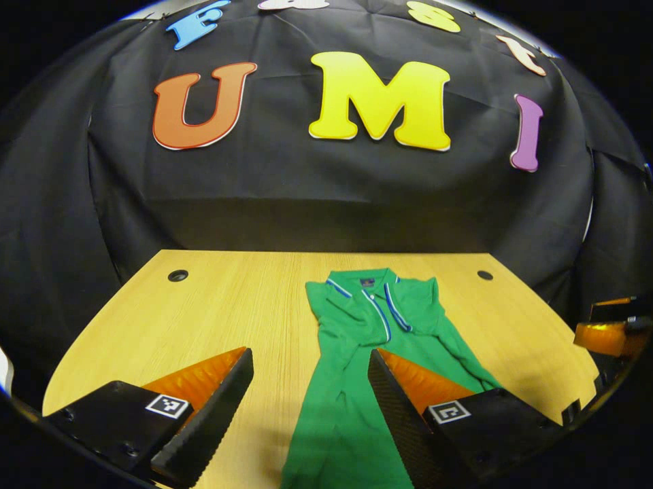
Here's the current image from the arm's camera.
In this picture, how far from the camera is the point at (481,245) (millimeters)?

roughly 580 mm

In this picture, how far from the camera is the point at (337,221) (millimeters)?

roughly 501 mm

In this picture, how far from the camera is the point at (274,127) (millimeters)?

roughly 380 mm

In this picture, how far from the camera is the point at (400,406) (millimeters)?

roughly 62 mm

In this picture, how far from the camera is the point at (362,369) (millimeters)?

roughly 242 mm

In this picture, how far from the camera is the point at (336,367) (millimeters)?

roughly 244 mm

